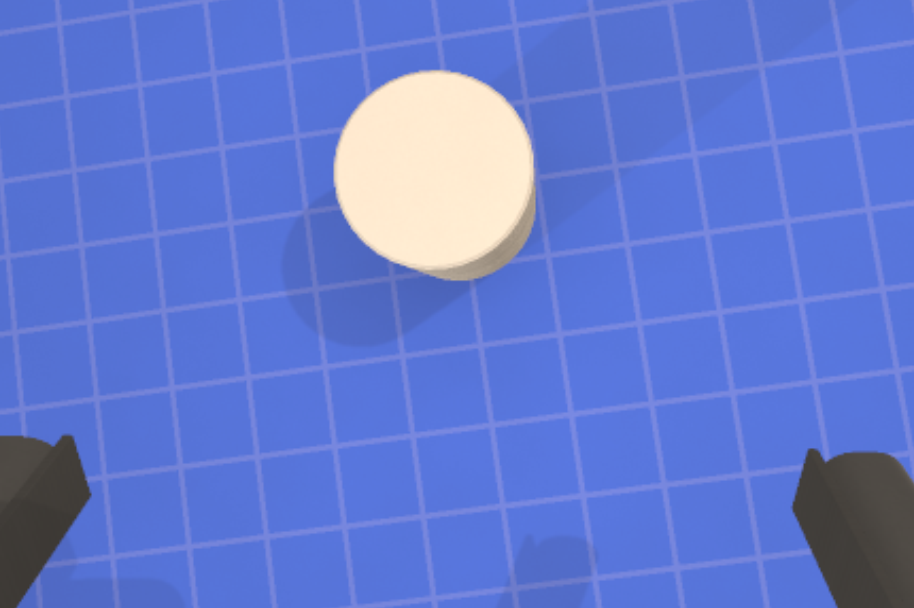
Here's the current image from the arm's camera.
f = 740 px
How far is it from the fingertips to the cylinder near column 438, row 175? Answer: 0.062 metres
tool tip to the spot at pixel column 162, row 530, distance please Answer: 0.123 metres
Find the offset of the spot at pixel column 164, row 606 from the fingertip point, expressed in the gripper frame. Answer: 0.078 metres left, then 0.090 metres down, then 0.049 metres forward
